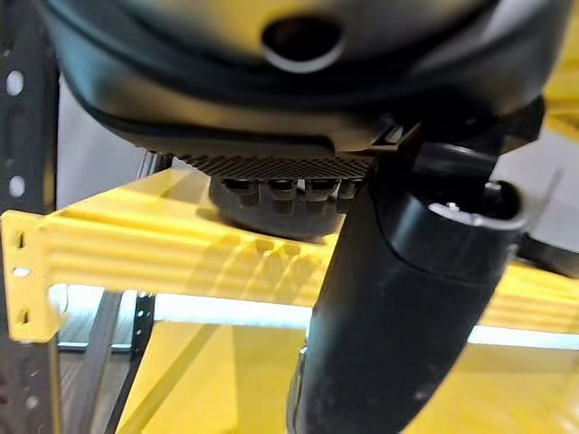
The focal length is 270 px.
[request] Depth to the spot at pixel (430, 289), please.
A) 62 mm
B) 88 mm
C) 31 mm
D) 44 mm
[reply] A) 62 mm
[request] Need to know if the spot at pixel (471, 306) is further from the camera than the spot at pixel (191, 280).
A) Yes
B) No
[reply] B) No
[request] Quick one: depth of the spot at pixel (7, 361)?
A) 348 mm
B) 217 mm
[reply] B) 217 mm
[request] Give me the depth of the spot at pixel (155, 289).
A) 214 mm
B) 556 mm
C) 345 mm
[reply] A) 214 mm
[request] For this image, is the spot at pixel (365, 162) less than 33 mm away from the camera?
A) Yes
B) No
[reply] B) No
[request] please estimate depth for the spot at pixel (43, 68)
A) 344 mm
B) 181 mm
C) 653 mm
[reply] B) 181 mm
